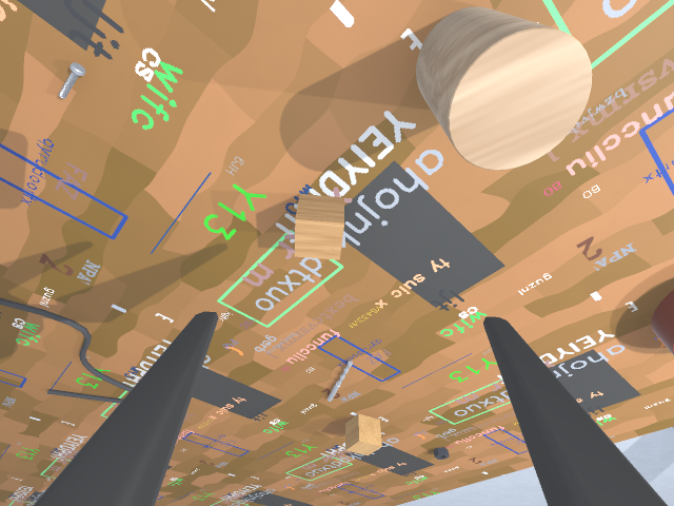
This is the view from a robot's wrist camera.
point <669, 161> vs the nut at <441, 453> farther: nut at <441, 453>
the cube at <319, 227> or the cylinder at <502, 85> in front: cylinder
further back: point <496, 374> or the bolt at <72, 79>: point <496, 374>
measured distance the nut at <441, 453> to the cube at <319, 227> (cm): 38.9
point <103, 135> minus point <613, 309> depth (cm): -8.5
